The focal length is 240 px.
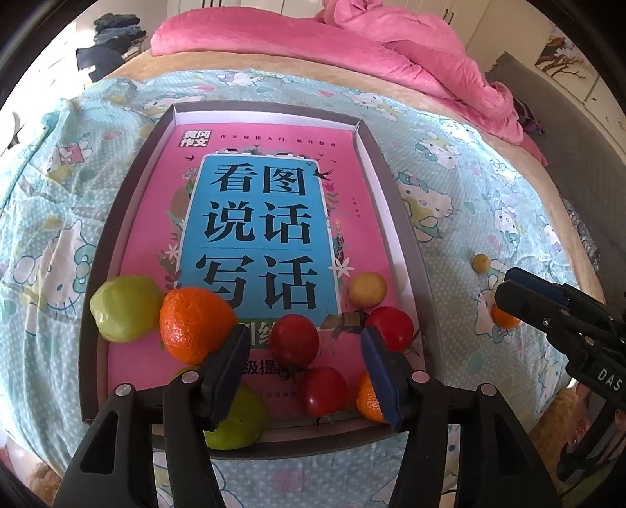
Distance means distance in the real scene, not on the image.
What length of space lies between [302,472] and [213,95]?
1.405 ft

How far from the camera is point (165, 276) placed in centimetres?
14.4

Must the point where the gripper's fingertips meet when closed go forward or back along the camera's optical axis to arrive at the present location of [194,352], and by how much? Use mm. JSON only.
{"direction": "back", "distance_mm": 29}

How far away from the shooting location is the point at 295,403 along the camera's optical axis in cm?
13.0

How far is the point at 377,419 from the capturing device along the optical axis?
114 millimetres

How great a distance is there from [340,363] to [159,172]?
22.2 centimetres

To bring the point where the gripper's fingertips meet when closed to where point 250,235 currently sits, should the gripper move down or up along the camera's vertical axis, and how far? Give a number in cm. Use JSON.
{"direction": "up", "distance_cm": 5.8}

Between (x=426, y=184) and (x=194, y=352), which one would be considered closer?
(x=194, y=352)

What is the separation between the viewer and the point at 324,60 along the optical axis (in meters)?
0.459

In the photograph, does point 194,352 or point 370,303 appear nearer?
point 194,352

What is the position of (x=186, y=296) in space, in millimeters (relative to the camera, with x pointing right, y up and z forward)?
(-60, -14, 109)

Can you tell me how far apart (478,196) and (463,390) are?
36.2 centimetres

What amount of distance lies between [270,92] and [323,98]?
0.300 ft

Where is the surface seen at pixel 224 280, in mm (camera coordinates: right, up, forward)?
(-56, -9, 154)

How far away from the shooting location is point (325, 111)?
236mm

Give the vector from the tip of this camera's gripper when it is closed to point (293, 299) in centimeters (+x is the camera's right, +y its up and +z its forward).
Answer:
(-1.0, 1.3, 3.0)

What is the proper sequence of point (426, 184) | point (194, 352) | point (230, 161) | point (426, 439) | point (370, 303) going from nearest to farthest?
point (426, 439)
point (194, 352)
point (370, 303)
point (230, 161)
point (426, 184)

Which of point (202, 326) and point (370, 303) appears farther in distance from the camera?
point (370, 303)

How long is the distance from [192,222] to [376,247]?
149 mm

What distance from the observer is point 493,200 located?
1.042 feet

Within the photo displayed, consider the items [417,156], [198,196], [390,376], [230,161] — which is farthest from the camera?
[417,156]

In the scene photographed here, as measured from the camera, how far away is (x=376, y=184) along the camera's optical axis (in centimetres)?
21.9

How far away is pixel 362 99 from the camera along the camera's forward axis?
1.189 ft

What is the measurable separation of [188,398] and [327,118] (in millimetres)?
287

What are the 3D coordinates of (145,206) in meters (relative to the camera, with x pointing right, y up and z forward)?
(-0.134, 0.050, 0.162)

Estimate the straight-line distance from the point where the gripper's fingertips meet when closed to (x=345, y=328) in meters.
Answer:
0.039

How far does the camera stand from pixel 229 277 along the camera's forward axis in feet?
0.513
